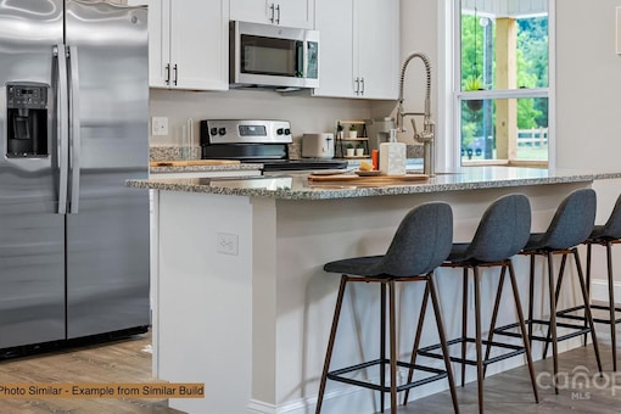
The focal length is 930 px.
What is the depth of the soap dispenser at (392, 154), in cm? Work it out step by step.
Opposite edges: (391, 128), (393, 175)
Physical size ~ 20.2 cm
Size in the image = sqrt((393 - 391)**2 + (175 - 128)**2) = 47 px
Depth = focal length * physical size / size in the image = 930 * 20.2 / 47 = 399.7 cm
